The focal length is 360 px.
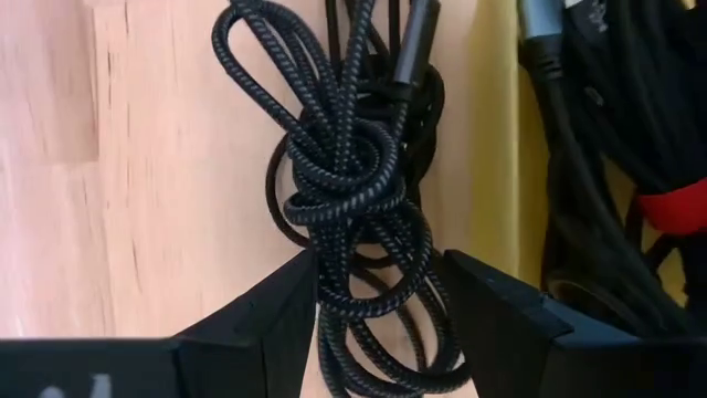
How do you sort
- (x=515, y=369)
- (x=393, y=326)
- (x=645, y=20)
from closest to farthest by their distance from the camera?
(x=515, y=369), (x=645, y=20), (x=393, y=326)

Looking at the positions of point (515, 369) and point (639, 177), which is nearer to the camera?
point (515, 369)

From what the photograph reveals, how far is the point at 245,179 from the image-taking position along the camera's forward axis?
171 mm

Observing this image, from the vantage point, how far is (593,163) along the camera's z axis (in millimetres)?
114

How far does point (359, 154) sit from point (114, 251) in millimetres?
140

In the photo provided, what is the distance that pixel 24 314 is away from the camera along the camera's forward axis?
18.3 centimetres

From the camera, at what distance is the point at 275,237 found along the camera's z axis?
17.3 centimetres

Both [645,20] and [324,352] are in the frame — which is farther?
[324,352]

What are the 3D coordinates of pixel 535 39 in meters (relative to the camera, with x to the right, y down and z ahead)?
(0.054, -0.047, 0.104)

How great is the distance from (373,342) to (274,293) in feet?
0.212

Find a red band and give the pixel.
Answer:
(668,210)

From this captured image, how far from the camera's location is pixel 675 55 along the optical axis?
0.101 m

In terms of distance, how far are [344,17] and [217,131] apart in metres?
0.079

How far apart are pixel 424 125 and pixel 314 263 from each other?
0.270 ft

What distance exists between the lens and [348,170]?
11.7cm

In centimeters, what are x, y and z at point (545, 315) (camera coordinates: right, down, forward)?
(3.6, 2.1, 6.6)

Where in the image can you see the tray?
(498, 132)

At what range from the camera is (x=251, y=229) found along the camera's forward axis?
0.568 feet

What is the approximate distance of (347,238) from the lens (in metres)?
0.118
